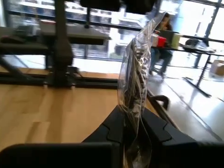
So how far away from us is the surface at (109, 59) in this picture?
375 cm
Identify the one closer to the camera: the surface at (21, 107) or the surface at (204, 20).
The surface at (21, 107)
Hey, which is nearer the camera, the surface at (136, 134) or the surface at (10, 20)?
The surface at (136, 134)
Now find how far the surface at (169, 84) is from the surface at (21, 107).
298 cm
